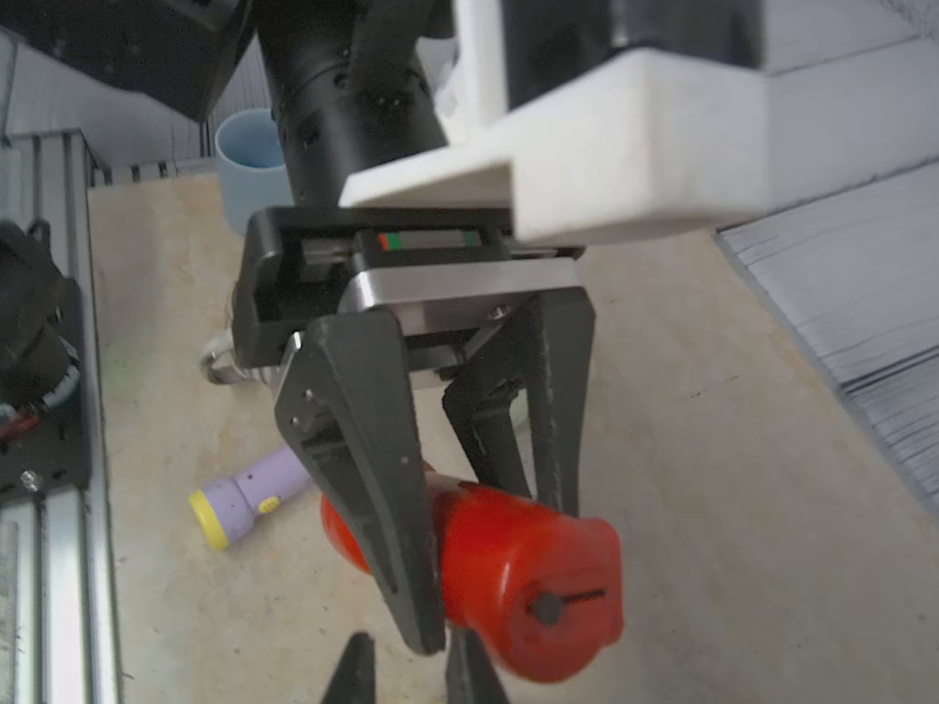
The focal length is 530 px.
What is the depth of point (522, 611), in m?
0.11
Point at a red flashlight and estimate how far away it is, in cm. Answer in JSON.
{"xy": [528, 560], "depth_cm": 11.3}
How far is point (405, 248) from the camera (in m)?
0.14
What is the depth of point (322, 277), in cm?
13.9
